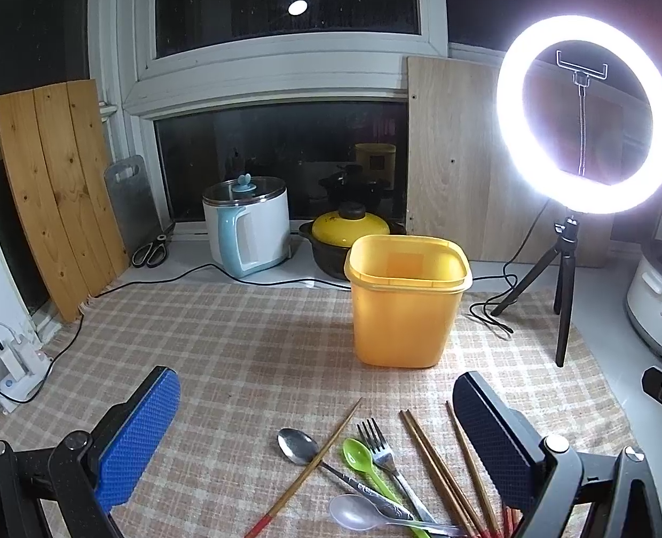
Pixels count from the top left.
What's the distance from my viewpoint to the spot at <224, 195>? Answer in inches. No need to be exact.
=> 24 inches
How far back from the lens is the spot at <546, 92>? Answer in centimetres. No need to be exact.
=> 50 centimetres
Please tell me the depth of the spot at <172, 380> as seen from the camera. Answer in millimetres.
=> 95 millimetres
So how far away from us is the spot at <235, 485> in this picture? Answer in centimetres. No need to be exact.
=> 27 centimetres
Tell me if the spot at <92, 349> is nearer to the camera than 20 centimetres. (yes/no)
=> no
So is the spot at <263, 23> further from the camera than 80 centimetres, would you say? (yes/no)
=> no
